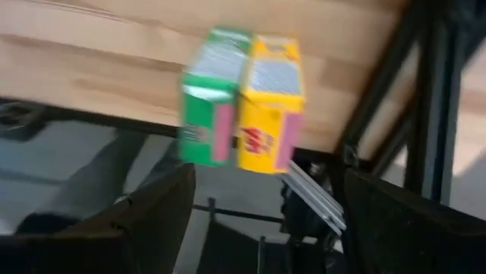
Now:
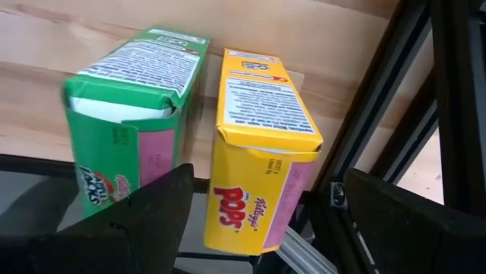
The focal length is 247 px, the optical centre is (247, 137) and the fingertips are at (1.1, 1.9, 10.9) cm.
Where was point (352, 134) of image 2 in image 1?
[364, 107]
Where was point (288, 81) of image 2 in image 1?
[298, 59]
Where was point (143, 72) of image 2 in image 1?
[215, 69]
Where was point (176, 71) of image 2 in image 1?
[233, 67]
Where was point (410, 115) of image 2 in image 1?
[417, 93]
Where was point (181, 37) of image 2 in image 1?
[234, 37]
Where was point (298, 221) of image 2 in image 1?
[320, 176]
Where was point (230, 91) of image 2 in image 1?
[254, 70]
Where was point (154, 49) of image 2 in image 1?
[221, 52]
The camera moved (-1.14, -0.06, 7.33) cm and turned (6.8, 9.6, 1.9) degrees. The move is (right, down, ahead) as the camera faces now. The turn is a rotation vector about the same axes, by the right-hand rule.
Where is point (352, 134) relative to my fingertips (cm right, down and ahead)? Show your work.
Same point in image 1: (364, 107)
Lens distortion: small
With the camera's turn undone = (364, 107) rotated by (-6.8, -9.6, -1.9) degrees = (315, 135)
Shift in x = 315 - 352 = -37 px
Pixels from centre = 315 - 247 = 68 px
Depth = (focal length × move right - pixels from centre × move ahead) / shift = (247 × (-1.14) - 68 × 7.33) / (-37) = (-281.58 - 498.44) / (-37) = -780.02 / (-37) = 21.1 cm
Right of the camera = (x - centre x) × depth / focal length = (352 - 247) × 21.1 / 247 = 9.0 cm
Down from the camera = (y - centre y) × depth / focal length = (134 - 137) × 21.1 / 247 = -0.3 cm
From the fingertips = (right, down, depth) - fingertips = (9.0, -0.3, 21.1) - (1.1, 1.9, 10.9) = (7.9, -2.2, 10.2) cm
Is that point where the fingertips would close? no
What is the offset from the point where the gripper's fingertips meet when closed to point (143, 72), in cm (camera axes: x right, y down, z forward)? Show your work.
Same point in image 1: (215, 69)
Lens distortion: small
With the camera's turn undone = (215, 69) rotated by (-6.8, -9.6, -1.9) degrees = (171, 100)
Shift in x = 171 - 143 = 28 px
Pixels from centre = 171 - 247 = -76 px
Depth = (focal length × move right - pixels from centre × move ahead) / shift = (247 × (-1.14) - (-76) × 7.33) / 28 = (-281.58 - (-557.08)) / 28 = 275.5 / 28 = 9.8 cm
Right of the camera = (x - centre x) × depth / focal length = (143 - 247) × 9.8 / 247 = -4.1 cm
Down from the camera = (y - centre y) × depth / focal length = (72 - 137) × 9.8 / 247 = -2.6 cm
From the fingertips = (right, down, depth) - fingertips = (-4.1, -2.6, 9.8) - (1.1, 1.9, 10.9) = (-5.2, -4.5, -1.1) cm
Is that point where the fingertips would close? no
